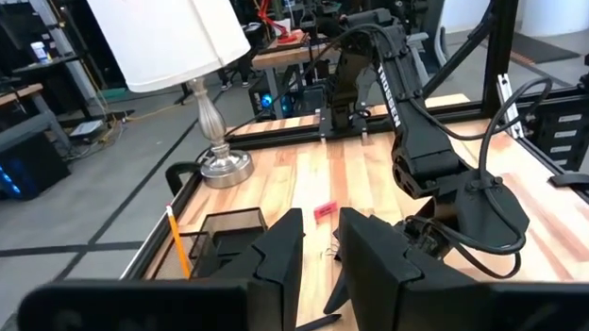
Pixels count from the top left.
Could you check if point (367, 299) is closer to the camera than 0.05 m? Answer in JSON.
=> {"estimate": false}
What's the distance to point (118, 217) from the camera position (m)? Answer in JSON.
=> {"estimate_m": 2.18}
please estimate depth for point (14, 60)
[m] Answer in JSON.
=> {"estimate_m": 3.19}
